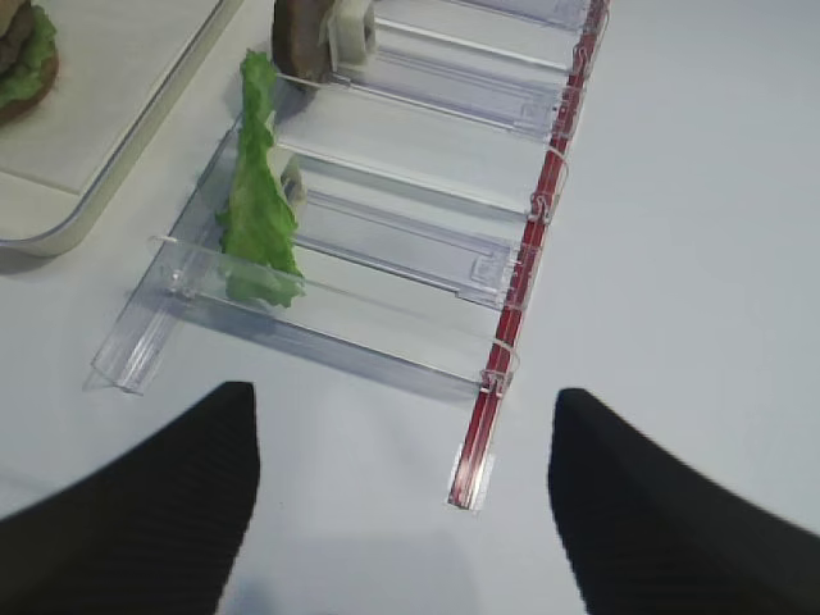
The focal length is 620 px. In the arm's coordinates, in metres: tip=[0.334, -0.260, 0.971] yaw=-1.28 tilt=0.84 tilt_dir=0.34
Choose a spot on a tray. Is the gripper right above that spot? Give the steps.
Tray: at (117, 128)
Where the gripper would land: (425, 517)
Offset right in the picture: about -0.179 m
Offset up in the picture: about 0.212 m
Picture right, in the arm's axes = (cos(yaw), sin(yaw)) = (cos(-1.28), sin(-1.28)) = (0.287, -0.958)
Picture up, in the arm's axes = (-sin(yaw), cos(yaw)) = (0.958, 0.287)
Move = offset right * picture right + offset up * picture up = -0.179 * (0.287, -0.958) + 0.212 * (0.958, 0.287) = (0.152, 0.232) m
Goal = tip + move = (0.334, -0.260) + (0.152, 0.232) = (0.486, -0.028) m
Distance to move = sqrt(0.152^2 + 0.232^2) = 0.277 m
Lined up (within 0.02 m)? 0.277 >= 0.02, so no
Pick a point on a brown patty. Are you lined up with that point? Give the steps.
Brown patty: at (297, 36)
Where the gripper would land: (425, 517)
Offset right in the picture: about -0.065 m
Offset up in the picture: about 0.227 m
Picture right, in the arm's axes = (cos(yaw), sin(yaw)) = (cos(-1.28), sin(-1.28)) = (0.287, -0.958)
Picture up, in the arm's axes = (-sin(yaw), cos(yaw)) = (0.958, 0.287)
Move = offset right * picture right + offset up * picture up = -0.065 * (0.287, -0.958) + 0.227 * (0.958, 0.287) = (0.199, 0.127) m
Goal = tip + move = (0.334, -0.260) + (0.199, 0.127) = (0.533, -0.133) m
Distance to move = sqrt(0.199^2 + 0.127^2) = 0.236 m
Lined up (within 0.02 m)? 0.236 >= 0.02, so no
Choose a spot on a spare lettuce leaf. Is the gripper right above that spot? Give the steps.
Spare lettuce leaf: at (259, 192)
Where the gripper would land: (425, 517)
Offset right in the picture: about -0.068 m
Offset up in the picture: about 0.119 m
Picture right, in the arm's axes = (cos(yaw), sin(yaw)) = (cos(-1.28), sin(-1.28)) = (0.287, -0.958)
Picture up, in the arm's axes = (-sin(yaw), cos(yaw)) = (0.958, 0.287)
Move = offset right * picture right + offset up * picture up = -0.068 * (0.287, -0.958) + 0.119 * (0.958, 0.287) = (0.094, 0.099) m
Goal = tip + move = (0.334, -0.260) + (0.094, 0.099) = (0.428, -0.161) m
Distance to move = sqrt(0.094^2 + 0.099^2) = 0.137 m
Lined up (within 0.02 m)? 0.137 >= 0.02, so no
